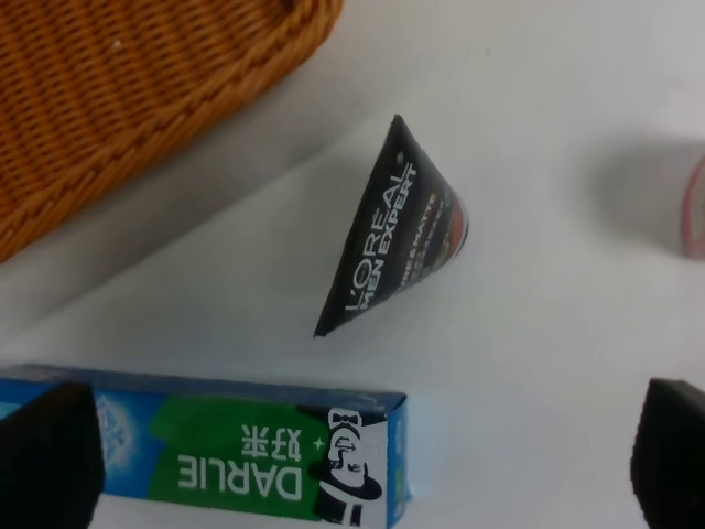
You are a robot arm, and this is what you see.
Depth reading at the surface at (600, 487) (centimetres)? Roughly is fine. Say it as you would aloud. thirty-three centimetres
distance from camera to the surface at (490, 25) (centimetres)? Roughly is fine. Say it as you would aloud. thirty-three centimetres
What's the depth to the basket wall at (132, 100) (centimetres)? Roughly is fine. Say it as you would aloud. thirty-six centimetres
